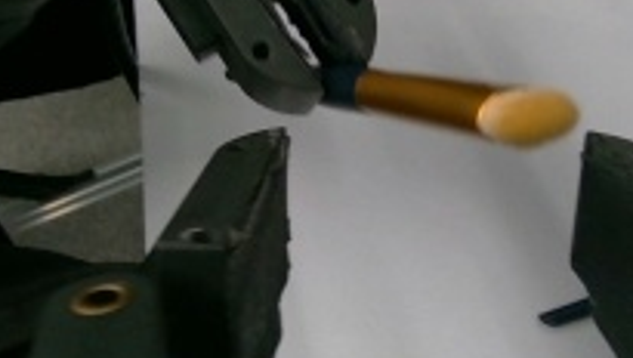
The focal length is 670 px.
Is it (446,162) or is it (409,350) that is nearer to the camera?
(409,350)

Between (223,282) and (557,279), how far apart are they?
171mm

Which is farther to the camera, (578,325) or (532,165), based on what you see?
(532,165)

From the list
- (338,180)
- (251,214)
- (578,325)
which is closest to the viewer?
(251,214)

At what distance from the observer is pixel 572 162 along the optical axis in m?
0.244

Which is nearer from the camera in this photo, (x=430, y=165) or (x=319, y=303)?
(x=319, y=303)

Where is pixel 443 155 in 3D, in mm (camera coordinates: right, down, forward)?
(51, -9, 268)

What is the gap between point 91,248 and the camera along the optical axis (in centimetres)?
123.2

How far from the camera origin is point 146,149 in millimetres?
339

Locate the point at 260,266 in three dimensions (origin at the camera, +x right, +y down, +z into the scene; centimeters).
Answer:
(-0.7, 1.1, 8.6)

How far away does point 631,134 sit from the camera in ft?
0.791

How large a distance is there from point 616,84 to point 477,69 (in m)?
0.060

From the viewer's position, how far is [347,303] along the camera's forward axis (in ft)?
0.797

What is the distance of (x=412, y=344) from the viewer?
22.4 cm

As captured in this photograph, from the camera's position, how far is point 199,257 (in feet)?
0.244

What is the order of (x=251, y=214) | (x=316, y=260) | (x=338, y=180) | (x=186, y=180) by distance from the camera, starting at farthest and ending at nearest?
(x=186, y=180) → (x=338, y=180) → (x=316, y=260) → (x=251, y=214)

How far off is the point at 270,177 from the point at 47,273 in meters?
0.371

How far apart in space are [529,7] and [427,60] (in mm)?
54

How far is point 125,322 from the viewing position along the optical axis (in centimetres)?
6.9

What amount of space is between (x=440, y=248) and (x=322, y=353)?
0.181 feet

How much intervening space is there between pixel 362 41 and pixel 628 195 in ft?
0.192

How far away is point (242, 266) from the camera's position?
7.8cm

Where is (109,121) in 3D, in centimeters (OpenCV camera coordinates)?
(-43.1, -12.2, 144.2)
